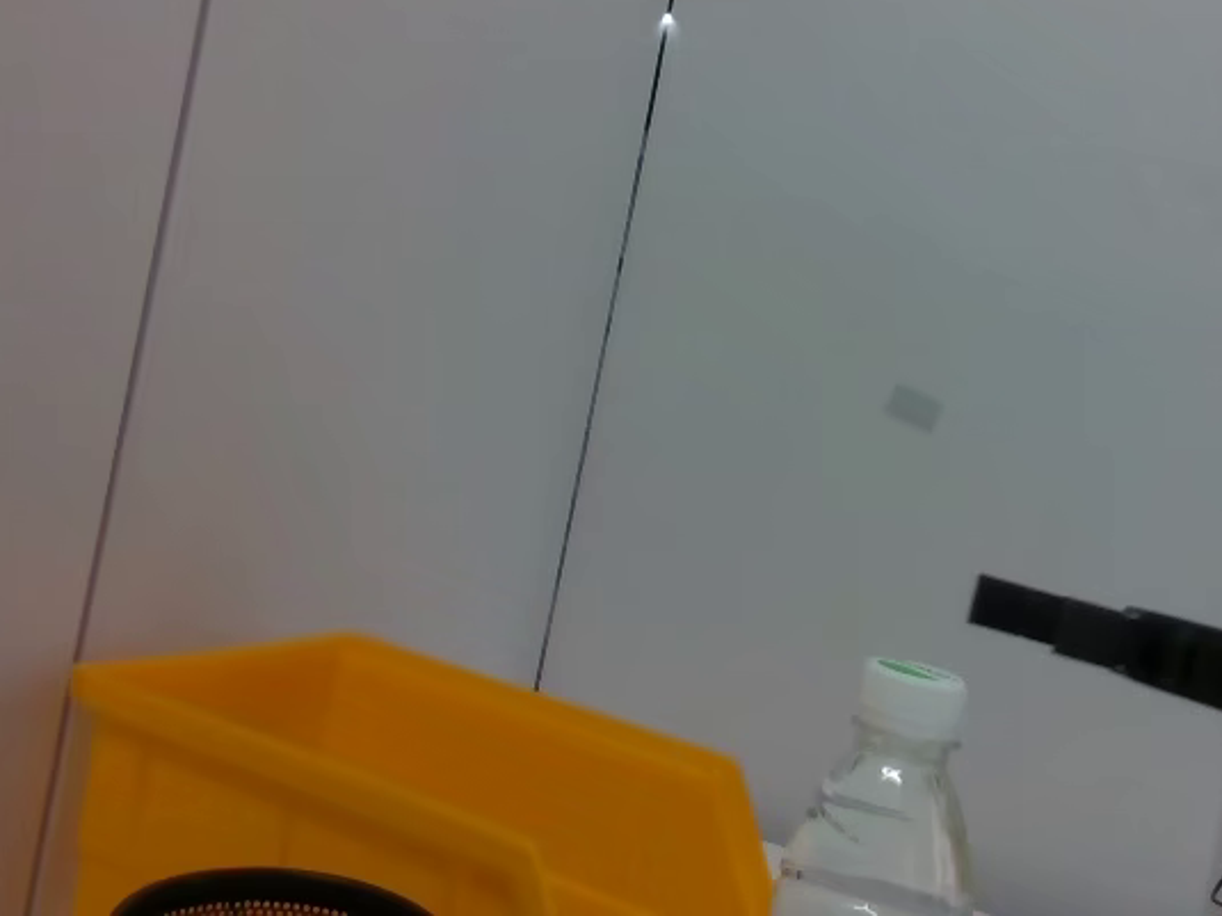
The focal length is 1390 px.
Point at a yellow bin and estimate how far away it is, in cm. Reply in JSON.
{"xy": [261, 743], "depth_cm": 42.1}
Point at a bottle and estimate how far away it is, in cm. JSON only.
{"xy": [875, 848], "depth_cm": 40.7}
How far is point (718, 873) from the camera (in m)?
0.488
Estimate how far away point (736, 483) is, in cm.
84.3
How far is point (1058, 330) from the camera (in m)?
0.793
